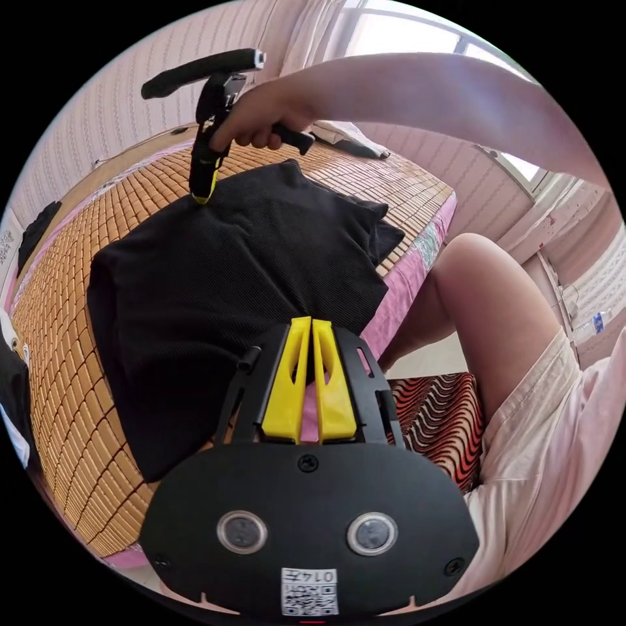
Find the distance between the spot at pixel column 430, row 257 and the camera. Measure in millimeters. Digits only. 360
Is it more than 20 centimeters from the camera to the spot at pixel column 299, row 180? Yes.
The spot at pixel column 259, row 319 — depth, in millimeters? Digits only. 174
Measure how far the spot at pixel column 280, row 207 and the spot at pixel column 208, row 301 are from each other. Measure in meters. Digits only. 0.194
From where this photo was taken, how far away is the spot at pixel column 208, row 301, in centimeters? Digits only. 17.3
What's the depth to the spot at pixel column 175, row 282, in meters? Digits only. 0.172
